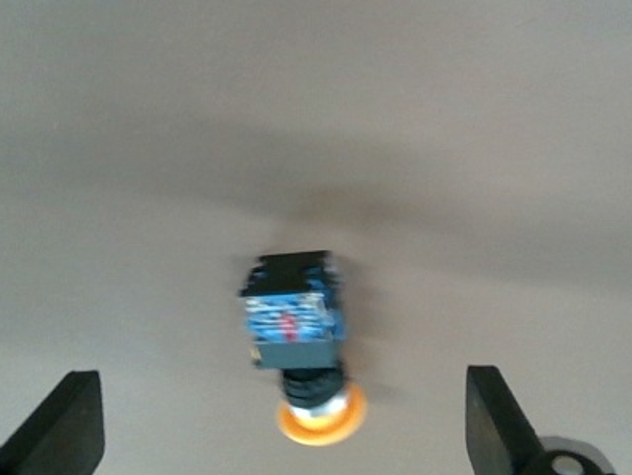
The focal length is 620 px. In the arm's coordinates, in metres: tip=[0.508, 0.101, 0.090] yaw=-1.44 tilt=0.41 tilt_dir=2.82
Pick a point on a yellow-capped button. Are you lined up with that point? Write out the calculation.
Yellow-capped button: at (298, 341)
Going straight down, the gripper lands at: (343, 199)
Gap right in the picture ≈ -0.014 m
Gap up in the picture ≈ -0.050 m
Picture right, in the arm's axes = (cos(yaw), sin(yaw)) = (cos(-1.44), sin(-1.44)) = (0.130, -0.991)
Picture up, in the arm's axes = (-sin(yaw), cos(yaw)) = (0.991, 0.130)
Move = gap right × picture right + gap up × picture up = -0.014 × (0.130, -0.991) + (-0.050) × (0.991, 0.130) = (-0.051, 0.007) m
Target = tip + move = (0.508, 0.101) + (-0.051, 0.007) = (0.457, 0.108) m
Length of the move = √((-0.051)² + 0.007²) = 0.051 m
Lined up (within 0.02 m)? 0.051 ≥ 0.02, so no
